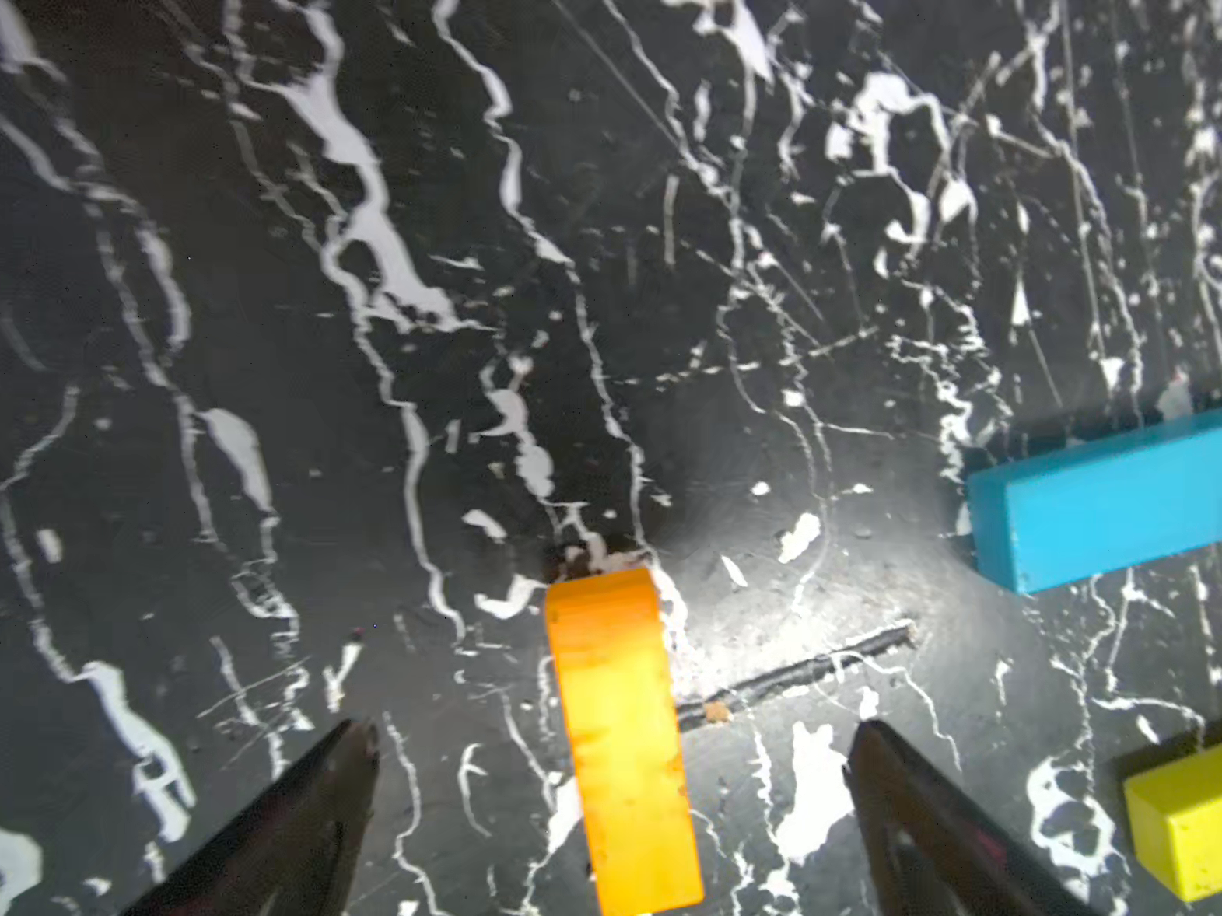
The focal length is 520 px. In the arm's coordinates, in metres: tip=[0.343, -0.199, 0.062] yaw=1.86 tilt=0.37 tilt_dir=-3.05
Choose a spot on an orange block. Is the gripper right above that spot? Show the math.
Orange block: pixel (621, 744)
Spot straight below the gripper: (610, 660)
Error right in the picture ≈ 0.003 m
Error up in the picture ≈ -0.022 m
Picture right, in the arm's axes = (cos(yaw), sin(yaw)) = (cos(1.86), sin(1.86)) = (-0.285, 0.958)
Picture up, in the arm's axes = (-sin(yaw), cos(yaw)) = (-0.958, -0.285)
Move = error right × picture right + error up × picture up = 0.003 × (-0.285, 0.958) + (-0.022) × (-0.958, -0.285) = (0.020, 0.009) m
New position = tip + move = (0.343, -0.199) + (0.020, 0.009) = (0.363, -0.190) m
Distance to move = √(0.020² + 0.009²) = 0.022 m
Lined up (within 0.02 m)? 0.022 ≥ 0.02, so no
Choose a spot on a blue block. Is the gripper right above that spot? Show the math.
Blue block: pixel (1153, 494)
Spot straight below the gripper: (610, 660)
Error right in the picture ≈ 0.138 m
Error up in the picture ≈ 0.036 m
Picture right, in the arm's axes = (cos(yaw), sin(yaw)) = (cos(1.86), sin(1.86)) = (-0.285, 0.958)
Picture up, in the arm's axes = (-sin(yaw), cos(yaw)) = (-0.958, -0.285)
Move = error right × picture right + error up × picture up = 0.138 × (-0.285, 0.958) + 0.036 × (-0.958, -0.285) = (-0.074, 0.122) m
New position = tip + move = (0.343, -0.199) + (-0.074, 0.122) = (0.269, -0.077) m
Distance to move = √((-0.074)² + 0.122²) = 0.143 m
Lined up (within 0.02 m)? 0.143 ≥ 0.02, so no
